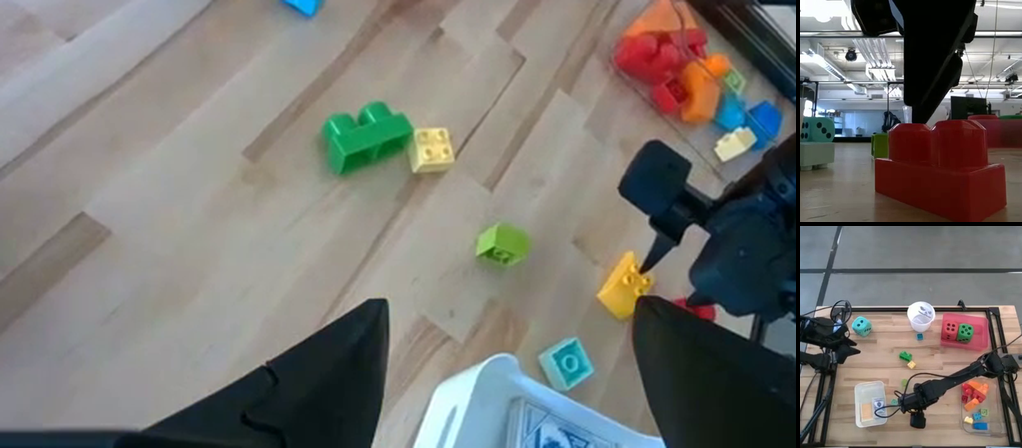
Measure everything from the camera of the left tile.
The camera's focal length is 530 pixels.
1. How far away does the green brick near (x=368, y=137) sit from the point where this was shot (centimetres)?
Somewhere near 40.2 centimeters.
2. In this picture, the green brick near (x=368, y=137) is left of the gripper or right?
Should be left.
